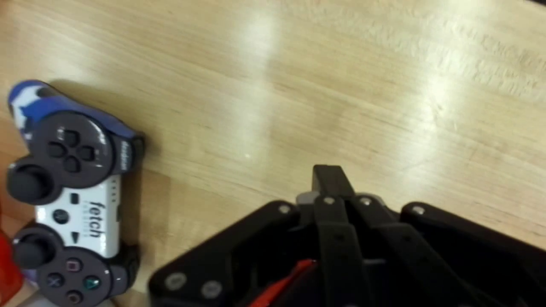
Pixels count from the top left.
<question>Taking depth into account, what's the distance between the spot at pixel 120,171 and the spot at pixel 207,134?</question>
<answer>My estimate is 6.0 centimetres.</answer>
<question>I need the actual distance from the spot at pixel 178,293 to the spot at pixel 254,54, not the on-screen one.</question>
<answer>The distance is about 16.0 centimetres.</answer>
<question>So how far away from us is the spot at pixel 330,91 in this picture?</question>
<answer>It's roughly 20.6 centimetres from the lens.</answer>
